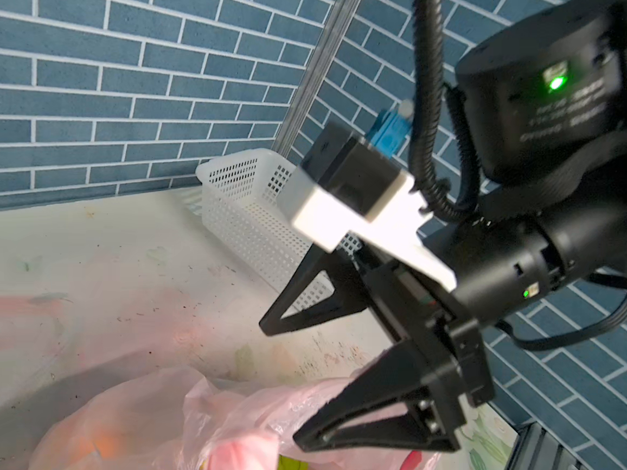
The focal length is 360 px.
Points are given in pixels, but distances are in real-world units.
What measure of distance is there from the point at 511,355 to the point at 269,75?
69.5 centimetres

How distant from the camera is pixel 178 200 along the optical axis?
2.227ft

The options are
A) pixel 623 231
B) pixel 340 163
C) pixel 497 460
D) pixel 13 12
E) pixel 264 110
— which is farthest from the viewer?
pixel 264 110

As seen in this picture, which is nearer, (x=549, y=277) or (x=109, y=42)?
(x=549, y=277)

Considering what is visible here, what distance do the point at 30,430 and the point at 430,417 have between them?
0.366 metres

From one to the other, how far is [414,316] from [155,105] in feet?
1.884

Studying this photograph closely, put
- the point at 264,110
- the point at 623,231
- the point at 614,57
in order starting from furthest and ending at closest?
the point at 264,110 > the point at 623,231 > the point at 614,57

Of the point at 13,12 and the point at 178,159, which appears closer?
the point at 13,12

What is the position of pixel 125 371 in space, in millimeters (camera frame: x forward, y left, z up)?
(396, 226, -154)

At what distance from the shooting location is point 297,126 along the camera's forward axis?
0.910m

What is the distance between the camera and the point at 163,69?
1.854 feet

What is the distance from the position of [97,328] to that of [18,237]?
0.180 meters

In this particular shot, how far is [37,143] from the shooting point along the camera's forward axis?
466 mm

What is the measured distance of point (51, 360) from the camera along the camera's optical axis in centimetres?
35.8

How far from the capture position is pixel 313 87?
0.867m

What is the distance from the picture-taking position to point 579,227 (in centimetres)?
20.4

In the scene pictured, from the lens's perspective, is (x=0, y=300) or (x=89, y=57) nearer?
(x=0, y=300)

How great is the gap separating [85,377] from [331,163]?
388 mm

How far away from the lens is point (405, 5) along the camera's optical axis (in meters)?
0.752

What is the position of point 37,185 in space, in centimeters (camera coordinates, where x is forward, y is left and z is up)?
(50.1, 43.9, 7.5)

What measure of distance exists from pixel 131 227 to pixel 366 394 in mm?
509

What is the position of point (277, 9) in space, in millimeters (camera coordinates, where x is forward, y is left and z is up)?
(687, 73, 391)

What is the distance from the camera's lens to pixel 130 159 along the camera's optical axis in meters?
0.617
